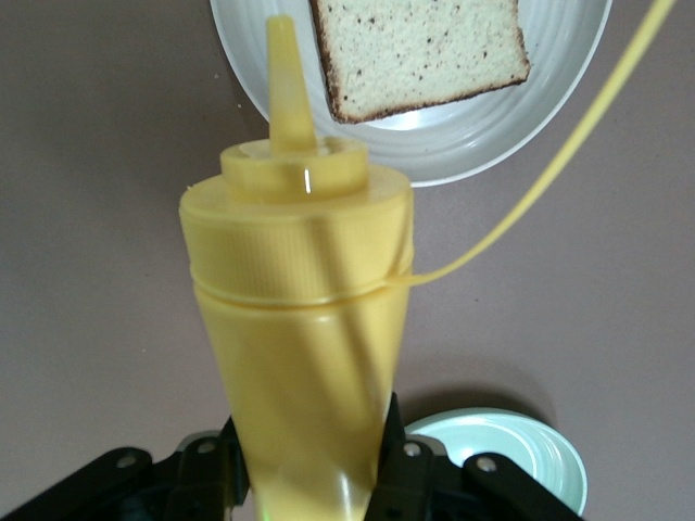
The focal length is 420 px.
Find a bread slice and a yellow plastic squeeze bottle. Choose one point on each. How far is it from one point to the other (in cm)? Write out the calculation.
Bread slice: at (396, 56), depth ~ 21.9 cm
Yellow plastic squeeze bottle: at (298, 236), depth ~ 8.8 cm
Gap across the image ~ 10.8 cm
Depth gap = 21.9 - 8.8 = 13.1 cm
Distance = sqrt(gap across the image**2 + depth gap**2) = sqrt(10.8**2 + 13.1**2) = 17.0 cm
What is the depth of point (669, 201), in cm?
28.1
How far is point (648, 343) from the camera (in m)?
0.32
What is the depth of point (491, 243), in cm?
27.9
